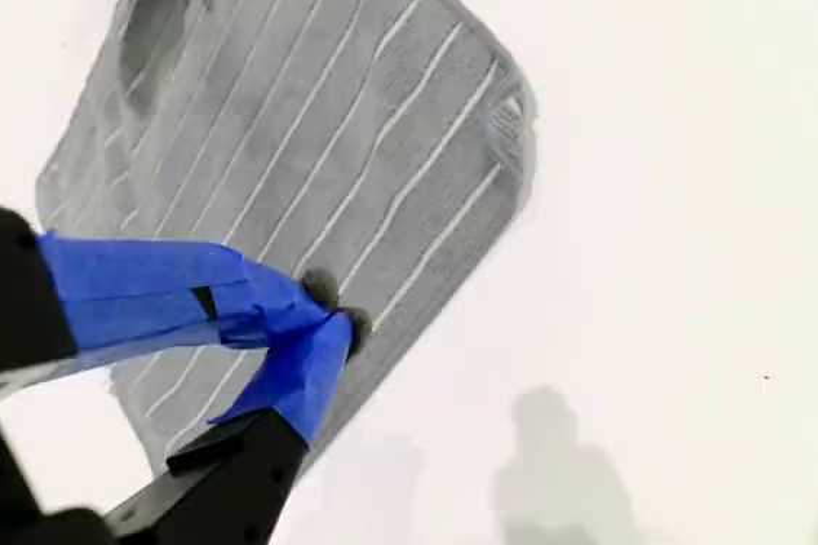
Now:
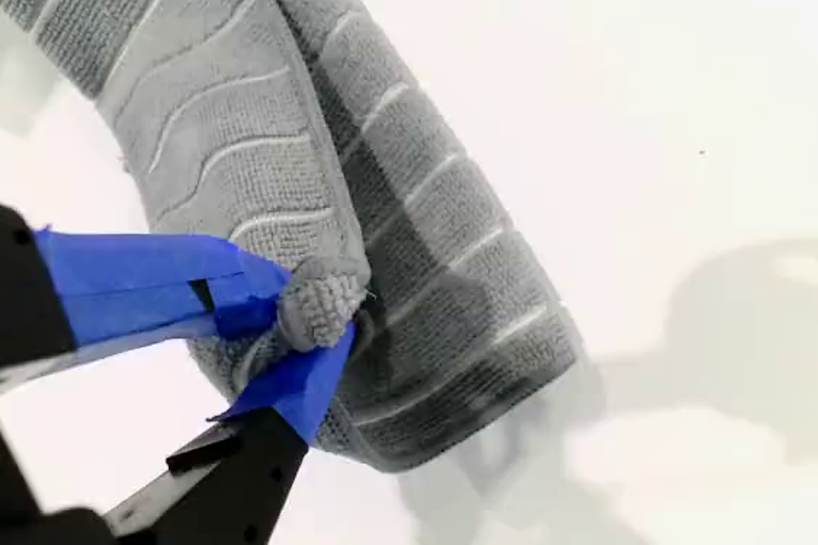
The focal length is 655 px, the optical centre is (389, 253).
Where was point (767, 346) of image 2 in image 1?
out of view
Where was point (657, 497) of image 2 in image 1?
out of view
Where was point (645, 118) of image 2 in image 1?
[756, 383]
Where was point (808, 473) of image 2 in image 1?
out of view
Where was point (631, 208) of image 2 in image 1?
[729, 463]
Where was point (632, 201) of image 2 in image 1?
[731, 457]
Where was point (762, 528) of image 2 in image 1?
out of view
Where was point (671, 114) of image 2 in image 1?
[782, 386]
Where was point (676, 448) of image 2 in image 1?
out of view
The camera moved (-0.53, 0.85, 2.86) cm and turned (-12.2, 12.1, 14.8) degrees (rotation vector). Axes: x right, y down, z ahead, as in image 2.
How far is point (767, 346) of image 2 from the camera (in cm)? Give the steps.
Match in image 1: out of view, so can't triangulate
Estimated depth: about 17.2 cm
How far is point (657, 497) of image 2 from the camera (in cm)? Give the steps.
Match in image 1: out of view, so can't triangulate
Estimated depth: about 18.9 cm
